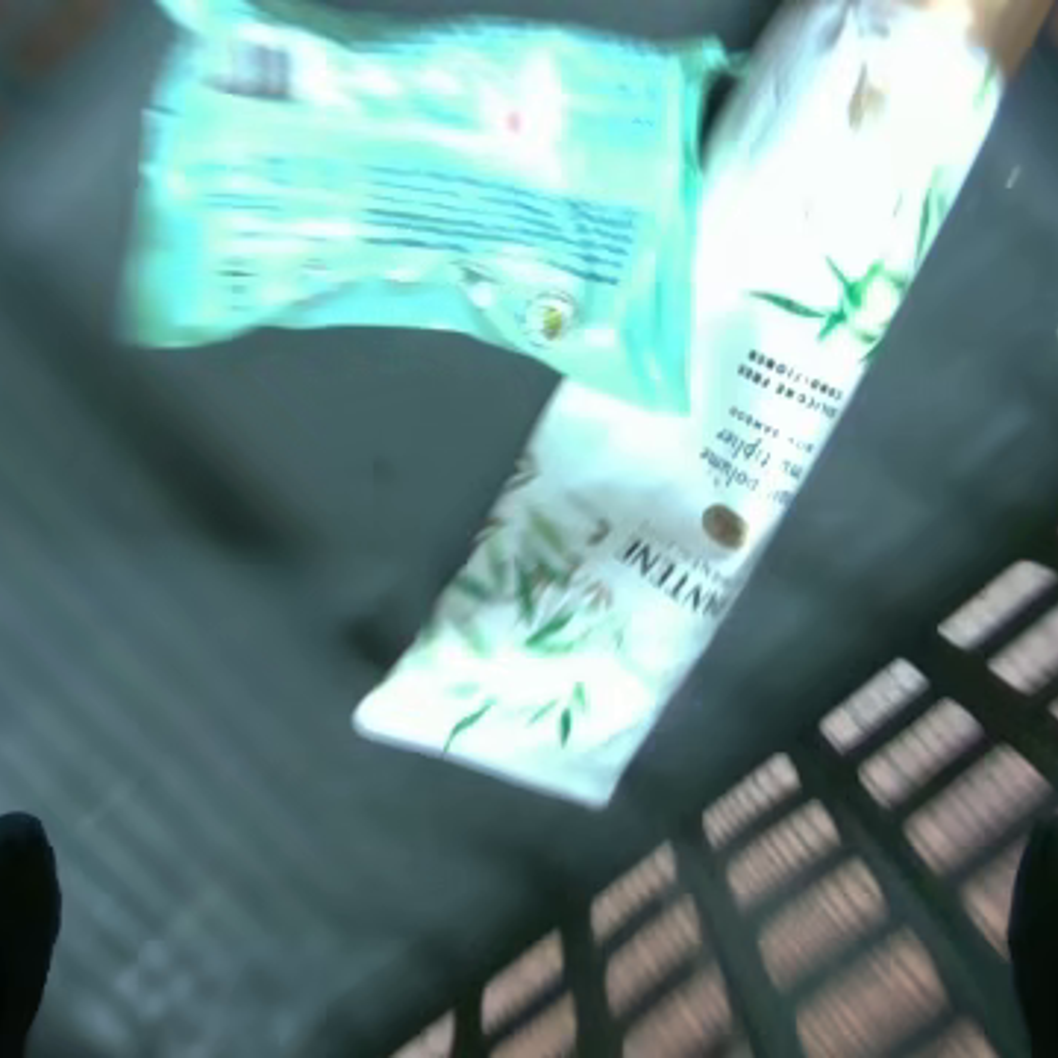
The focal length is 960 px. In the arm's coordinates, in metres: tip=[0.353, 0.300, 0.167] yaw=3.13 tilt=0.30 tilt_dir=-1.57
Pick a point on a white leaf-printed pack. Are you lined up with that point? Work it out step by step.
White leaf-printed pack: pixel (583, 603)
Spot straight below the gripper: (515, 606)
Offset right in the image ≈ 0.015 m
Offset up in the image ≈ 0.001 m
Image right, in the arm's axes = (cos(yaw), sin(yaw)) = (cos(3.13), sin(3.13)) = (-1.000, 0.012)
Image up, in the arm's axes = (-sin(yaw), cos(yaw)) = (-0.012, -1.000)
Move = offset right · image right + offset up · image up = 0.015 · (-1.000, 0.012) + 0.001 · (-0.012, -1.000) = (-0.015, -0.001) m
New position = tip + move = (0.353, 0.300) + (-0.015, -0.001) = (0.338, 0.299) m
Length of the move = √((-0.015)² + (-0.001)²) = 0.015 m
Lined up (within 0.02 m)? 0.015 < 0.02, so yes
